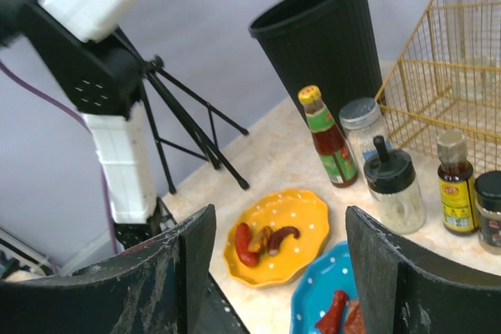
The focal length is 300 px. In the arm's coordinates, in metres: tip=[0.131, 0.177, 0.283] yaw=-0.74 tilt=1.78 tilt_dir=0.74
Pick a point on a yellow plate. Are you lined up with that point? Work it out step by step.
Yellow plate: pixel (291, 208)
Where the gripper would land, going straight down: below the image
Error right in the image ≈ -0.103 m
Error up in the image ≈ 0.292 m
Image right, in the arm's axes = (cos(yaw), sin(yaw)) = (cos(-0.74), sin(-0.74)) = (0.738, -0.674)
Image up, in the arm's axes = (-sin(yaw), cos(yaw)) = (0.674, 0.738)
Move = error right · image right + error up · image up = -0.103 · (0.738, -0.674) + 0.292 · (0.674, 0.738) = (0.121, 0.285) m
New position = tip + move = (0.131, 0.177) + (0.121, 0.285) = (0.252, 0.462) m
Length of the move = √(0.121² + 0.285²) = 0.310 m
Lined up (within 0.02 m)? 0.310 ≥ 0.02, so no
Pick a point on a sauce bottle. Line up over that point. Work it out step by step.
Sauce bottle: pixel (332, 149)
Where the gripper would land, going straight down: below the image
Error right in the image ≈ 0.005 m
Error up in the image ≈ 0.306 m
Image right, in the arm's axes = (cos(yaw), sin(yaw)) = (cos(-0.74), sin(-0.74)) = (0.738, -0.674)
Image up, in the arm's axes = (-sin(yaw), cos(yaw)) = (0.674, 0.738)
Move = error right · image right + error up · image up = 0.005 · (0.738, -0.674) + 0.306 · (0.674, 0.738) = (0.210, 0.222) m
New position = tip + move = (0.131, 0.177) + (0.210, 0.222) = (0.341, 0.399) m
Length of the move = √(0.210² + 0.222²) = 0.306 m
Lined up before moving (within 0.02 m)? 0.306 ≥ 0.02, so no
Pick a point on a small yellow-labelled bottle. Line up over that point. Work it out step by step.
Small yellow-labelled bottle: pixel (454, 170)
Where the gripper would land, going straight down: below the image
Error right in the image ≈ 0.135 m
Error up in the image ≈ 0.152 m
Image right, in the arm's axes = (cos(yaw), sin(yaw)) = (cos(-0.74), sin(-0.74)) = (0.738, -0.674)
Image up, in the arm's axes = (-sin(yaw), cos(yaw)) = (0.674, 0.738)
Move = error right · image right + error up · image up = 0.135 · (0.738, -0.674) + 0.152 · (0.674, 0.738) = (0.202, 0.021) m
New position = tip + move = (0.131, 0.177) + (0.202, 0.021) = (0.333, 0.198) m
Length of the move = √(0.202² + 0.021²) = 0.203 m
Lined up before moving (within 0.02 m)? 0.203 ≥ 0.02, so no
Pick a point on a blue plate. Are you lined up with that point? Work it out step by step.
Blue plate: pixel (328, 277)
Where the gripper would land, going straight down: below the image
Error right in the image ≈ -0.051 m
Error up in the image ≈ 0.134 m
Image right, in the arm's axes = (cos(yaw), sin(yaw)) = (cos(-0.74), sin(-0.74)) = (0.738, -0.674)
Image up, in the arm's axes = (-sin(yaw), cos(yaw)) = (0.674, 0.738)
Move = error right · image right + error up · image up = -0.051 · (0.738, -0.674) + 0.134 · (0.674, 0.738) = (0.053, 0.133) m
New position = tip + move = (0.131, 0.177) + (0.053, 0.133) = (0.184, 0.310) m
Length of the move = √(0.053² + 0.133²) = 0.143 m
Lined up (within 0.02 m)? 0.143 ≥ 0.02, so no
